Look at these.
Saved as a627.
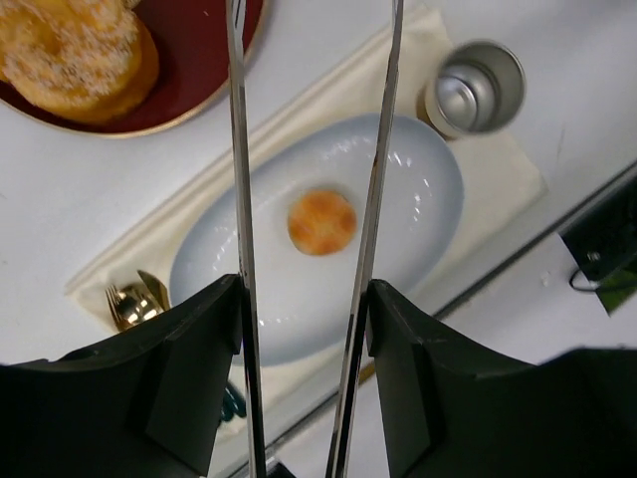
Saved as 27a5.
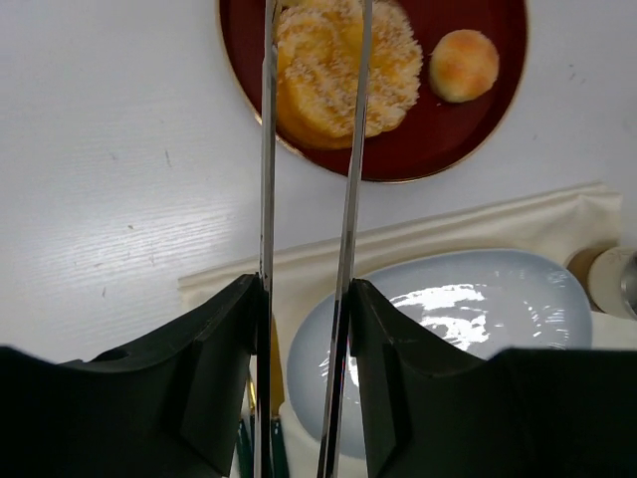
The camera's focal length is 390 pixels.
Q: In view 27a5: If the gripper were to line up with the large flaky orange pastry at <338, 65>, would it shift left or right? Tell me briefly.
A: Relative to the gripper, the large flaky orange pastry at <338, 65> is on the right.
